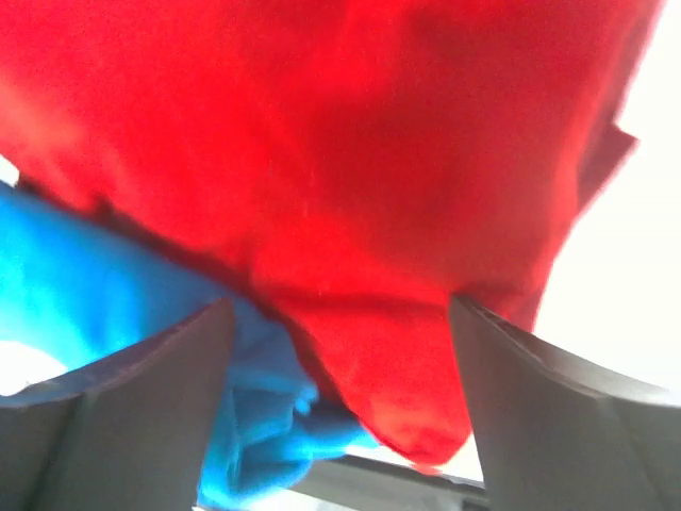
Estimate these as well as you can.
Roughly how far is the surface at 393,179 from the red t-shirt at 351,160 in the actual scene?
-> 14 mm
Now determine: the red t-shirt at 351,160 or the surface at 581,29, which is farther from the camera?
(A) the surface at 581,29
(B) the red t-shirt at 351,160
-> (B)
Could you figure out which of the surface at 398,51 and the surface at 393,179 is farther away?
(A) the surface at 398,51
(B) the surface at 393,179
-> (B)
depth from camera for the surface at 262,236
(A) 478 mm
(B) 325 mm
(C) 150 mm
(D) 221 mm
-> (C)
